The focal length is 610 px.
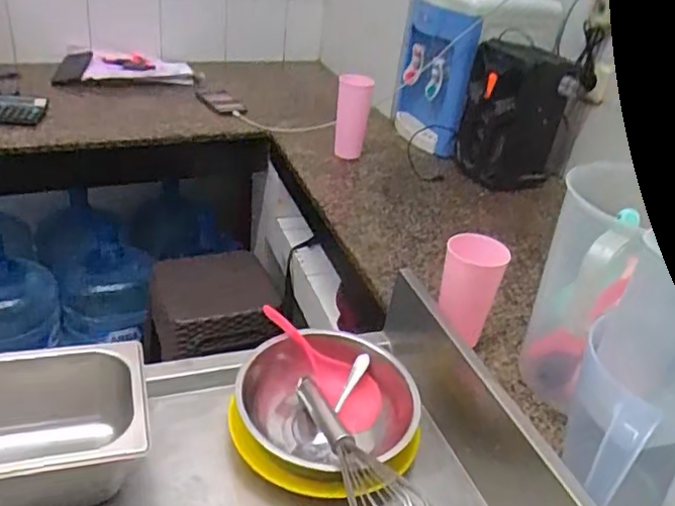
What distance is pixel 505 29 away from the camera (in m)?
1.317

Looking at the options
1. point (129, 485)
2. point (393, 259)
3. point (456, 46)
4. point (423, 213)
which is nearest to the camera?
point (129, 485)

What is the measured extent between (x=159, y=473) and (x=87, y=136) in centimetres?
92.6

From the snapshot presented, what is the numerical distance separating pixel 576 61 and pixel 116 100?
1139 mm

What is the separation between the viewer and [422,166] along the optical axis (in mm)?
1457

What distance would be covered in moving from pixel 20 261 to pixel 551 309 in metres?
1.502

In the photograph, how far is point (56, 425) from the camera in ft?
2.178

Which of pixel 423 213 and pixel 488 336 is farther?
pixel 423 213

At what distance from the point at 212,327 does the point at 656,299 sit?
1025 mm

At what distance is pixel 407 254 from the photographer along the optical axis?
1062mm

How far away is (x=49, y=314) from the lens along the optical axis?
5.650 ft

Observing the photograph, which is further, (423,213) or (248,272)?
(248,272)

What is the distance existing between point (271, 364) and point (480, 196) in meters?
0.729

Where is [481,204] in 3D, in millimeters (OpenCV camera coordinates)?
(302, -102, 1282)

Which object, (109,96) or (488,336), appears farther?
(109,96)

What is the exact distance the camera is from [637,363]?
0.561 meters

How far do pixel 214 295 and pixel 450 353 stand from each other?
1.072 meters

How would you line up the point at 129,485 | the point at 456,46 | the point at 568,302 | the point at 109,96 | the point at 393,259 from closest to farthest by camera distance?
the point at 129,485
the point at 568,302
the point at 393,259
the point at 456,46
the point at 109,96

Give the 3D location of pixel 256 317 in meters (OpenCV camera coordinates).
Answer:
(-0.188, 0.149, 1.414)

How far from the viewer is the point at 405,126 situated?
1776 millimetres

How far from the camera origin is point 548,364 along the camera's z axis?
77.9 cm

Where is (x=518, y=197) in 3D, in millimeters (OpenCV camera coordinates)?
(396, -121, 1334)

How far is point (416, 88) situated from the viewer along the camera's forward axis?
154.9 centimetres
